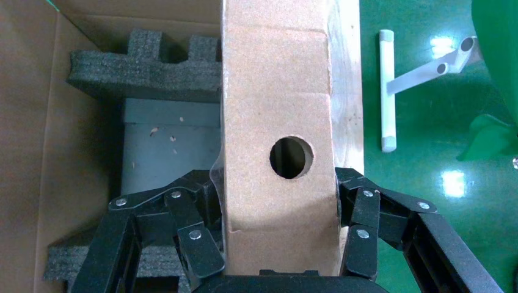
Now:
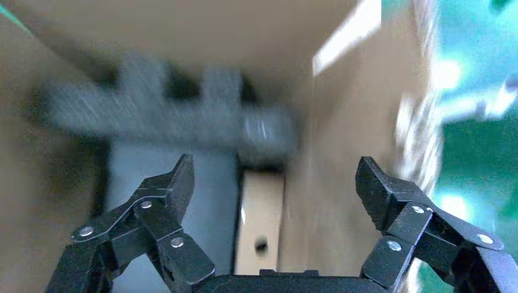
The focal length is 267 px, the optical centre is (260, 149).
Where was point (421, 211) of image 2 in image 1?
on the gripper
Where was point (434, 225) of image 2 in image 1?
on the gripper
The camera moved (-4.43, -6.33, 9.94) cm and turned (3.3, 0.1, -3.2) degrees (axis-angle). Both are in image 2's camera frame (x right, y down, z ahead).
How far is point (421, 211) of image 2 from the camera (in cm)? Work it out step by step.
Match in image 1: it moves with the camera, so can't triangulate
Estimated depth ≈ 10.1 cm
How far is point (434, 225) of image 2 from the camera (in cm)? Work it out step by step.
Match in image 1: it moves with the camera, so can't triangulate
Estimated depth ≈ 10.1 cm
